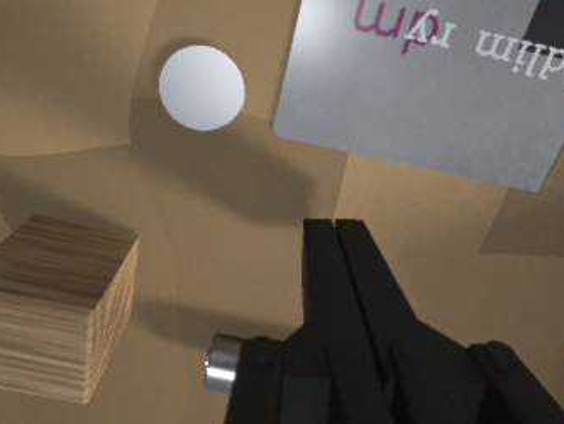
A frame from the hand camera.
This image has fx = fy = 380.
(1) What is the depth value of the coin at (202, 87)? Answer in a sentence.
Solution: In camera coordinates, the coin at (202, 87) has a depth of 0.10 metres.
(2) distance camera the card at (442, 66)
Answer in a sentence.
Solution: The photo places the card at (442, 66) at a depth of 0.10 metres.
(3) how far is it the coin at (202, 87) to the cube at (46, 307)
Answer in a sentence.
Solution: A string stretched from the coin at (202, 87) to the cube at (46, 307) would measure 0.07 metres.
